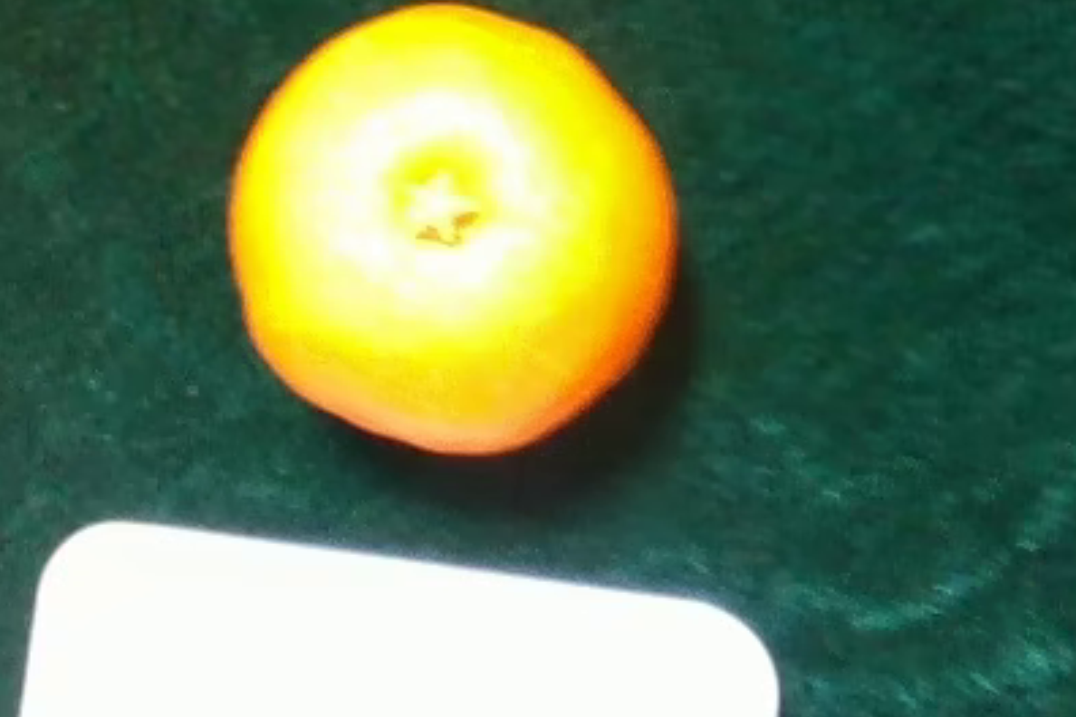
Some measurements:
Could you tell me the width of the orange, in cm? A rough figure will do. Leave out the unit. 8
How far into the scene is the orange, counting from the camera, in cm? A rough figure will do. Leave out the unit. 26
